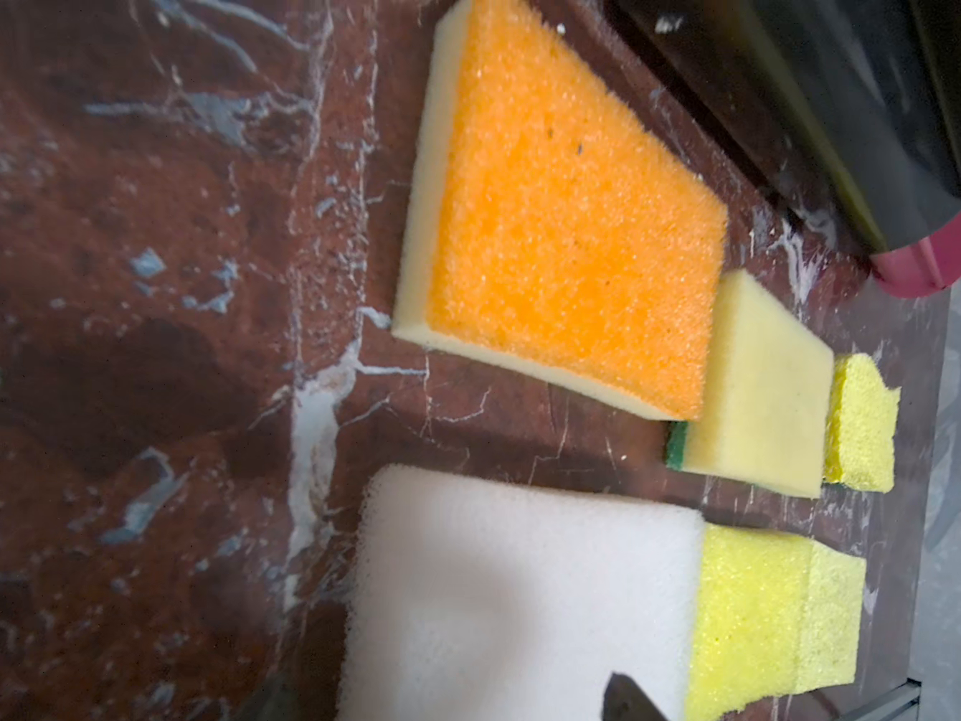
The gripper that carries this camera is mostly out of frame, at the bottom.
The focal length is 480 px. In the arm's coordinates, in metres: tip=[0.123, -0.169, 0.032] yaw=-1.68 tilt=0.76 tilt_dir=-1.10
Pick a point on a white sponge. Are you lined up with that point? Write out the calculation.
White sponge: at (503, 619)
Where the gripper would land if it went straight down: (426, 686)
Offset right in the image ~ 0.020 m
Offset up in the image ~ 0.008 m
Image right, in the arm's axes = (cos(yaw), sin(yaw)) = (cos(-1.68), sin(-1.68)) = (-0.109, -0.994)
Image up, in the arm's axes = (-sin(yaw), cos(yaw)) = (0.994, -0.109)
Move = offset right * image right + offset up * image up = 0.020 * (-0.109, -0.994) + 0.008 * (0.994, -0.109) = (0.006, -0.021) m
Goal = tip + move = (0.123, -0.169) + (0.006, -0.021) = (0.129, -0.190) m
Length of the move = sqrt(0.006**2 + (-0.021)**2) = 0.022 m
Lined up (within 0.02 m)? 0.022 >= 0.02, so no
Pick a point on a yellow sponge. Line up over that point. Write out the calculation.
Yellow sponge: at (749, 619)
Where the gripper would land if it went straight down: (426, 686)
Offset right in the image ~ 0.168 m
Offset up in the image ~ -0.035 m (as if seen from straight overhead; perspective puts the point's pixel above the landing spot)
Image right, in the arm's axes = (cos(yaw), sin(yaw)) = (cos(-1.68), sin(-1.68)) = (-0.109, -0.994)
Image up, in the arm's axes = (-sin(yaw), cos(yaw)) = (0.994, -0.109)
Move = offset right * image right + offset up * image up = 0.168 * (-0.109, -0.994) + (-0.035) * (0.994, -0.109) = (-0.053, -0.163) m
Goal = tip + move = (0.123, -0.169) + (-0.053, -0.163) = (0.070, -0.332) m
Length of the move = sqrt((-0.053)**2 + (-0.163)**2) = 0.171 m
Lined up before the move (within 0.02 m)? 0.171 >= 0.02, so no
